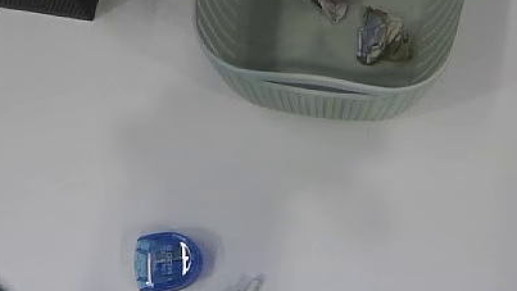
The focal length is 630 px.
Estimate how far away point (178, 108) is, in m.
0.434
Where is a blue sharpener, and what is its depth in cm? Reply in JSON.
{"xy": [166, 258], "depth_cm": 39.2}
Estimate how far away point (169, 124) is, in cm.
43.1
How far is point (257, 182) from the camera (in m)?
0.422
